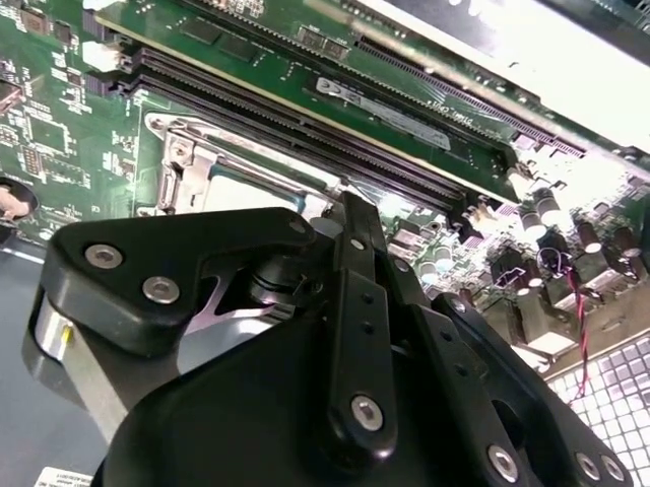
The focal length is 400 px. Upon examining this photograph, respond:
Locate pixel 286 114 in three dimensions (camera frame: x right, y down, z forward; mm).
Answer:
(-14, -47, 148)

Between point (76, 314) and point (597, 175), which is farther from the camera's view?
point (597, 175)

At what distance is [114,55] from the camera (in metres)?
0.128

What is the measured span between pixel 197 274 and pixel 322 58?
0.298 ft

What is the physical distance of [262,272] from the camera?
11.1 cm

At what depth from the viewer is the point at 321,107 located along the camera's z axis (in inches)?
4.69

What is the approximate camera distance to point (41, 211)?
0.698 ft

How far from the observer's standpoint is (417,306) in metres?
0.103

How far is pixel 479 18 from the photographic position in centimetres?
6.1

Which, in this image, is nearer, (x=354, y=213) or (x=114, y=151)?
(x=354, y=213)

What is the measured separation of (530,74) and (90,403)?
0.095 metres

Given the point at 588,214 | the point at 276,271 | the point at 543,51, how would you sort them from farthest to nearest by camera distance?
the point at 588,214
the point at 276,271
the point at 543,51

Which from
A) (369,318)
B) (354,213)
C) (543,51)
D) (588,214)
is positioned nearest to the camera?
(543,51)

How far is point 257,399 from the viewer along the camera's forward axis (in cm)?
6.6

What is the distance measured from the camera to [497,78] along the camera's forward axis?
0.225ft

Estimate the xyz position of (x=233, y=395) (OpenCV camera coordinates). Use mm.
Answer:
(-15, 25, 65)

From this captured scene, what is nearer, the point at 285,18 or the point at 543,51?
the point at 543,51

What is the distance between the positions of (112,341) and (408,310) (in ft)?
0.220

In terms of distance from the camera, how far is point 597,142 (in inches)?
2.79

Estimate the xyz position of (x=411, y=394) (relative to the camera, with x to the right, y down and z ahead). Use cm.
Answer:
(1.8, 3.2, 8.3)

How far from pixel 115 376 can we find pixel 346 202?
10.2cm

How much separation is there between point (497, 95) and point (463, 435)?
0.190 ft

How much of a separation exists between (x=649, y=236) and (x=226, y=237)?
174 millimetres
